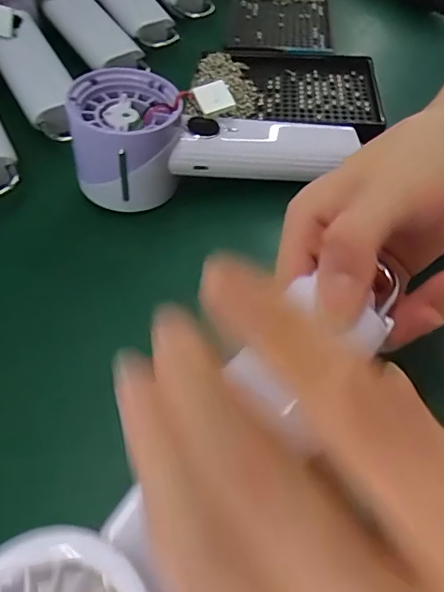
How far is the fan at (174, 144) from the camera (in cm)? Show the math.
Endpoints: (71, 139), (358, 139)
True span: about 17.8 cm
Span in the image = 358 - 71 = 287 px
Focal length: about 480 px
Distance from the camera = focal length * true span / span in the image = 480 * 17.8 / 287 = 29.8 cm
